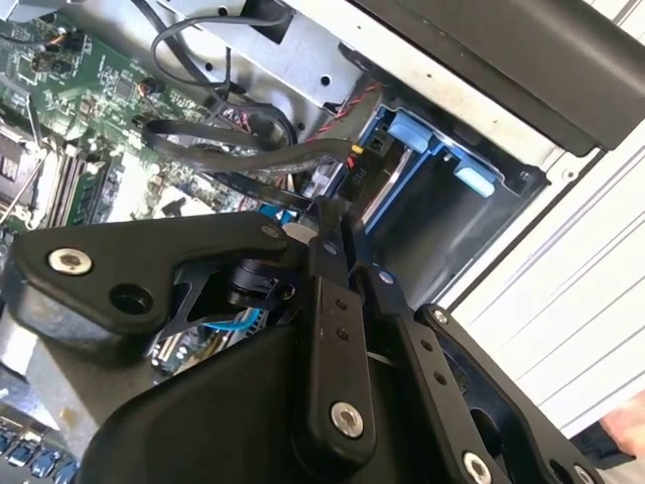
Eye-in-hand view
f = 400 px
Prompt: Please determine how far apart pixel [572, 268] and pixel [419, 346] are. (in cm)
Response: 29.5

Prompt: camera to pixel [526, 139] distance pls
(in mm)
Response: 138

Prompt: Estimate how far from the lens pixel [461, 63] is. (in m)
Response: 0.131

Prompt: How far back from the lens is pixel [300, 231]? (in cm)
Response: 13.4

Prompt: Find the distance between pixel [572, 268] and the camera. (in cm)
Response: 32.6

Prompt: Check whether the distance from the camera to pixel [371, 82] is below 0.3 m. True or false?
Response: true

